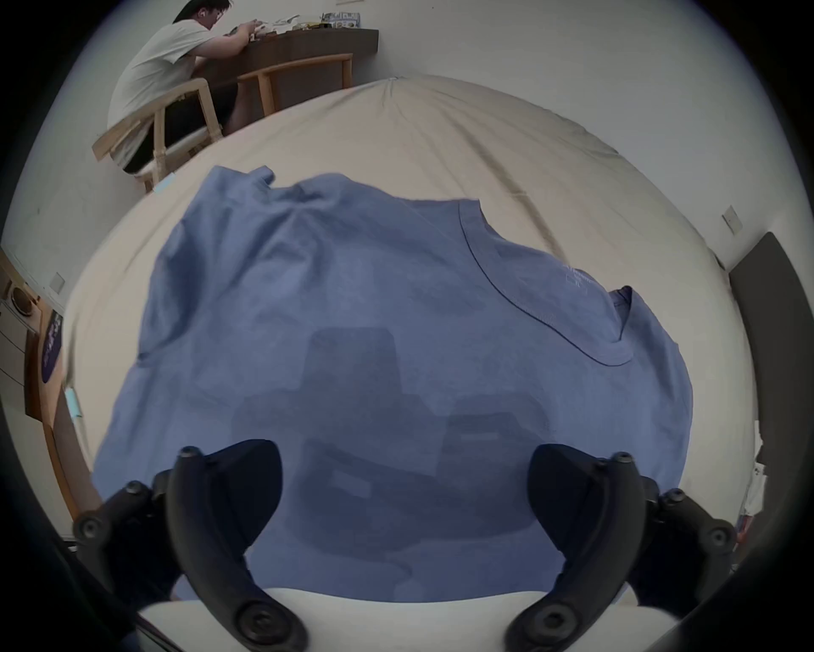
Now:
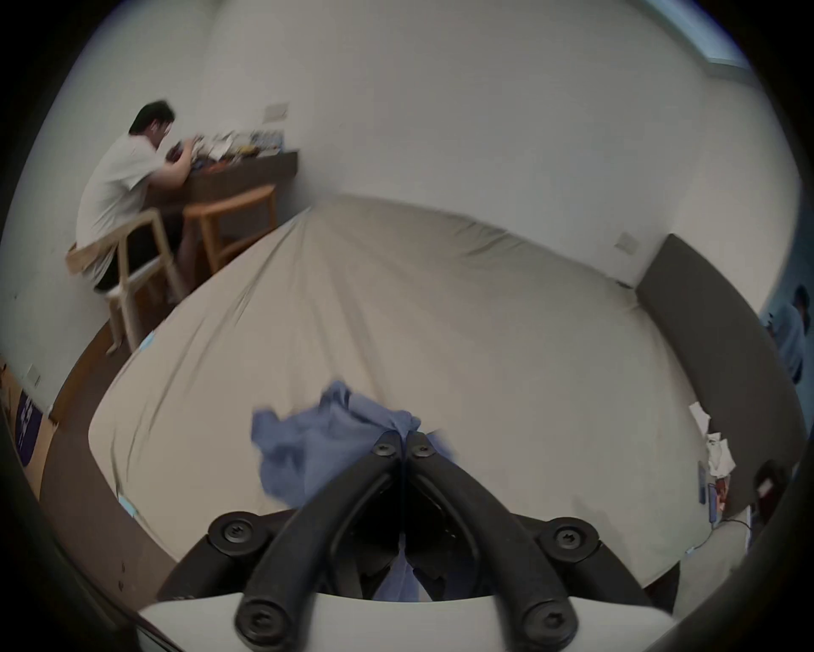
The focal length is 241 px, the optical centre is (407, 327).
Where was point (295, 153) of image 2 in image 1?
[375, 31]
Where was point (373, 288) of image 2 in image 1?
[495, 135]
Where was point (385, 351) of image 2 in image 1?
[533, 195]
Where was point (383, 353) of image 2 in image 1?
[531, 197]
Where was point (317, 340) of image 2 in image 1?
[423, 158]
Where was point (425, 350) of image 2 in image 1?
[583, 216]
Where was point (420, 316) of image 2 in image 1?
[564, 179]
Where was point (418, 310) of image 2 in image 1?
[560, 173]
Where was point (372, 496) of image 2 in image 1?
on the gripper
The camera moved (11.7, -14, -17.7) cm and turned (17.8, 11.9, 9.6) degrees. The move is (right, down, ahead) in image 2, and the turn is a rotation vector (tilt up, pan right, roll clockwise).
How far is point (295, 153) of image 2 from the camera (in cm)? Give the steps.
In image 1: (375, 31)
Lens distortion: too large to triangulate
Depth: about 103.7 cm
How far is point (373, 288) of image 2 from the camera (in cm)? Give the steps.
In image 1: (495, 135)
Lens distortion: too large to triangulate
Depth: about 61.4 cm
